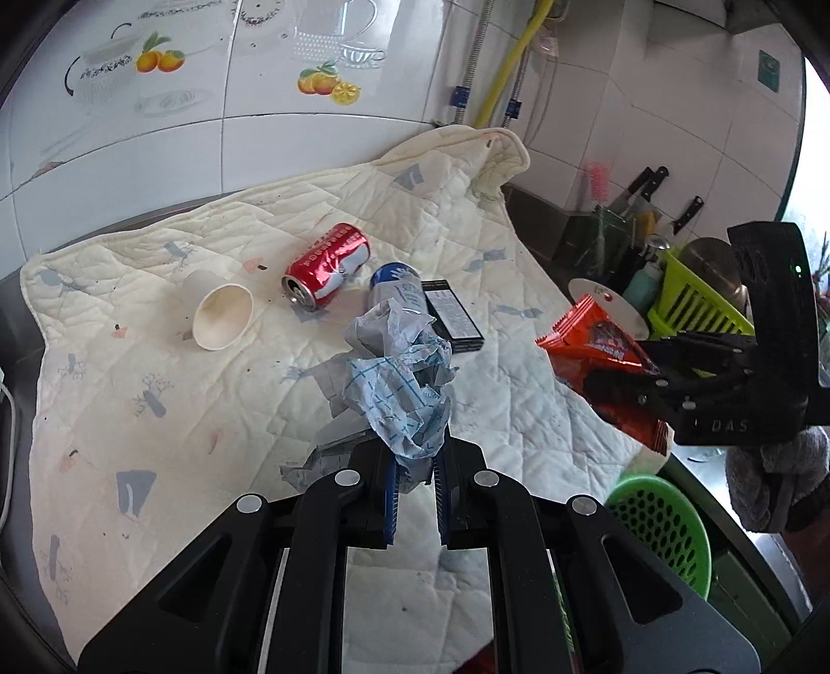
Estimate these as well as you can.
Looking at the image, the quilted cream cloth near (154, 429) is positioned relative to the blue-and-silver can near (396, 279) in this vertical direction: down.
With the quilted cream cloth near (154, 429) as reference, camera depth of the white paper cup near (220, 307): farther.
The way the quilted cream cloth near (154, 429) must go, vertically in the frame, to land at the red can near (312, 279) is up.
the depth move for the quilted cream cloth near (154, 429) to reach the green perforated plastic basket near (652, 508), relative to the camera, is farther
